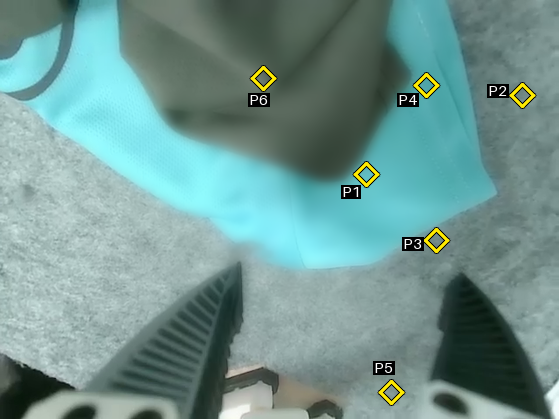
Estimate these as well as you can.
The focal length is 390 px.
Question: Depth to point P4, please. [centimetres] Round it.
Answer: It's about 16 centimeters away.

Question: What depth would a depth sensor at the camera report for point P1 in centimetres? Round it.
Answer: Its depth is about 18 centimeters.

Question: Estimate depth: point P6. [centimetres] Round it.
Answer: It's about 11 centimeters away.

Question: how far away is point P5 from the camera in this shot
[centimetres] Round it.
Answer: It's roughly 26 centimeters from the lens.

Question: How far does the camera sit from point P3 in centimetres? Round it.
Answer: Roughly 21 centimeters from the viewpoint.

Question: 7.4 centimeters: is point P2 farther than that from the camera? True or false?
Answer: true

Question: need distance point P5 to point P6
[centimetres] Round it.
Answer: Somewhere around 23 centimeters.

